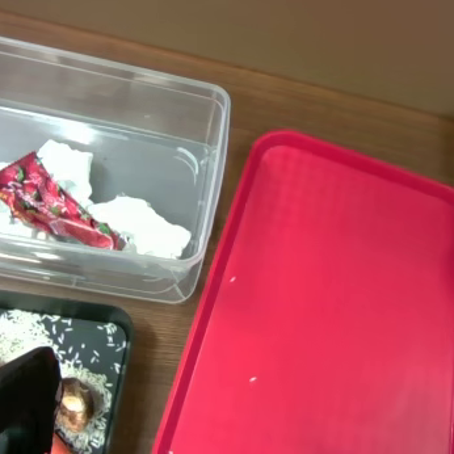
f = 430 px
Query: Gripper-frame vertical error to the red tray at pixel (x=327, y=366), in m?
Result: 0.253 down
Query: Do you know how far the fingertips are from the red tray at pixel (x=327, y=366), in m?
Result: 0.361
